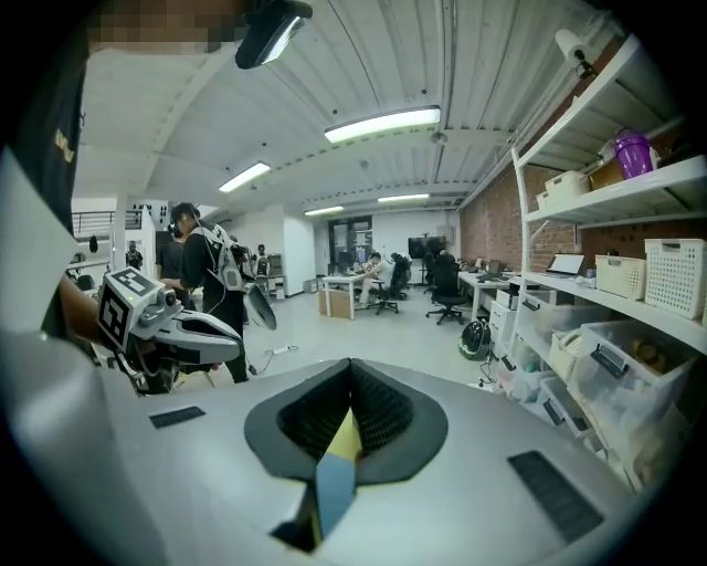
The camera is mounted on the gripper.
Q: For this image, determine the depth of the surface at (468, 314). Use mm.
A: 2748
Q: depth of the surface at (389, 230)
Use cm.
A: 511.7
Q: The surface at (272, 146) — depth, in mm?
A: 1989
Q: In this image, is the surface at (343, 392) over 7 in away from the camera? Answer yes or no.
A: No.
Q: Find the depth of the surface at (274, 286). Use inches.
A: 171.0
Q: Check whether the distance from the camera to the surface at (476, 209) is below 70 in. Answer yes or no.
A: No.
